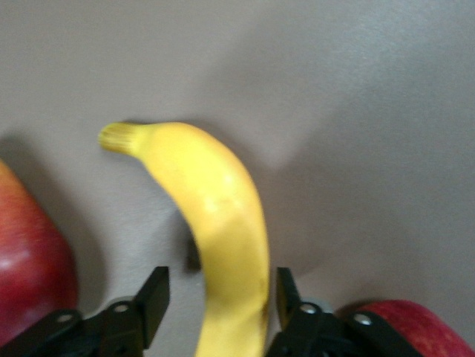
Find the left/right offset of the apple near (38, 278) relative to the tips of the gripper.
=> 8.7 centimeters left.
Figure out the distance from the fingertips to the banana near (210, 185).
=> 6.8 centimeters away.
